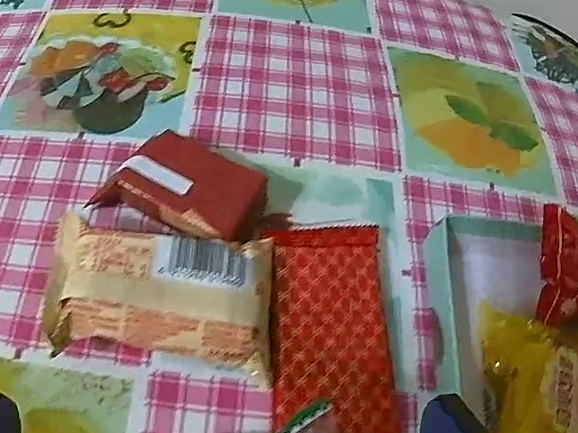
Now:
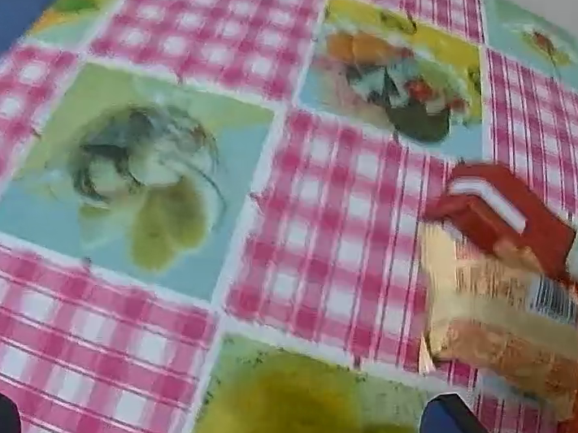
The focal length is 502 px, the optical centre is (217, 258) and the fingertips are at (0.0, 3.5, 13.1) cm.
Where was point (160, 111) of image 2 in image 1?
out of view
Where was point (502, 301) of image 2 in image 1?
[116, 272]
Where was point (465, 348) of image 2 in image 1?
[82, 326]
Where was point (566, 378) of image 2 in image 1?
[233, 343]
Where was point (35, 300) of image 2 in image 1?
out of view
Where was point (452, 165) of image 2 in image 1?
[139, 145]
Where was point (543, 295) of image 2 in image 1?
[178, 257]
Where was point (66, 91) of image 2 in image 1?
out of view
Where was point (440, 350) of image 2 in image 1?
[68, 332]
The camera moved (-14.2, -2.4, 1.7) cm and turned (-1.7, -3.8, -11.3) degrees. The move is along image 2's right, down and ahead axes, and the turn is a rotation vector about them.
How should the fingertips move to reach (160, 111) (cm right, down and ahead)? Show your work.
Same point in image 1: out of view, so can't triangulate
Depth by eye: about 25.4 cm
Right of the camera: about -3.0 cm
Down from the camera: about -7.7 cm
From the fingertips = (right, down, depth) - fingertips = (-3.0, -7.7, 25.4) - (0.0, 3.5, 13.1) = (-3.0, -11.2, 12.3) cm
Between the fingers? no
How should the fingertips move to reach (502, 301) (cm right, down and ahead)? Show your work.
Same point in image 1: (116, 272)
Lens distortion: too large to triangulate
Depth by eye: about 17.9 cm
Right of the camera: about 11.5 cm
Down from the camera: about 1.8 cm
From the fingertips = (right, down, depth) - fingertips = (11.5, 1.8, 17.9) - (0.0, 3.5, 13.1) = (11.5, -1.7, 4.8) cm
Between the fingers? no
